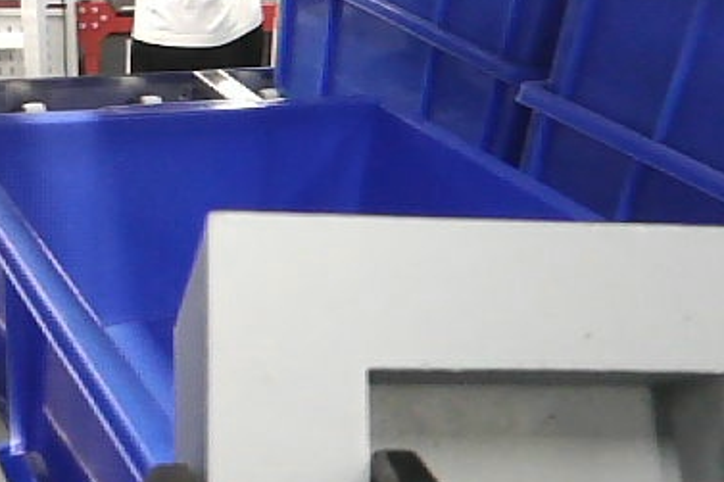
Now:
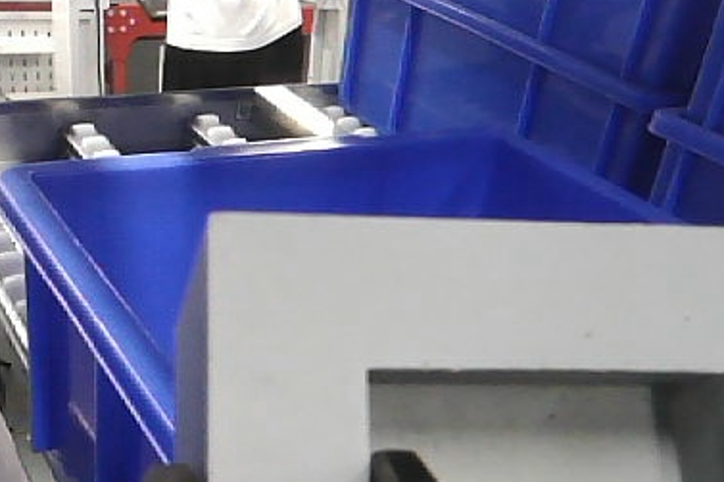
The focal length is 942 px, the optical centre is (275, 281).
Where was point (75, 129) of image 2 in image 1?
[26, 107]
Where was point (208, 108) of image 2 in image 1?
[152, 90]
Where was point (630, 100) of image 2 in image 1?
[506, 76]
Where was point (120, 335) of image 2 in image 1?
[16, 240]
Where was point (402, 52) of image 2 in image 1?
[325, 38]
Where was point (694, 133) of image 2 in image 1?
[552, 102]
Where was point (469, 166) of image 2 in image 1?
[350, 128]
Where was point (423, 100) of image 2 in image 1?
[344, 81]
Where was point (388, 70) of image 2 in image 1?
[315, 54]
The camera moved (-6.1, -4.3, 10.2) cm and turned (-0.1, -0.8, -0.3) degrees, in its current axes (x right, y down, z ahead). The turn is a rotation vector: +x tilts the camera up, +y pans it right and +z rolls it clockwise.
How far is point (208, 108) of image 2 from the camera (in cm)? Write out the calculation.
In image 1: (152, 90)
Lens distortion: small
With the camera's turn undone = (152, 90) rotated by (0.1, 0.8, 0.3) degrees = (166, 88)
Parallax in x = 166 − 208 = -42 px
Pixels from centre = 166 − 275 = -109 px
Depth = (focal length × move right − pixels from centre × move ahead) / parallax = (942 × (-6.1) − (-109) × 10.2) / (-42) = (-5746.2 − (-1111.8)) / (-42) = -4634.4 / (-42) = 110.3 cm
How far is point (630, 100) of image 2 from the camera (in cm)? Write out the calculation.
In image 1: (506, 76)
Lens distortion: small
With the camera's turn undone = (506, 76) rotated by (0.1, 0.8, 0.3) degrees = (521, 75)
Parallax in x = 521 − 630 = -109 px
Pixels from centre = 521 − 275 = 246 px
Depth = (focal length × move right − pixels from centre × move ahead) / parallax = (942 × (-6.1) − 246 × 10.2) / (-109) = (-5746.2 − 2509.2) / (-109) = -8255.4 / (-109) = 75.7 cm
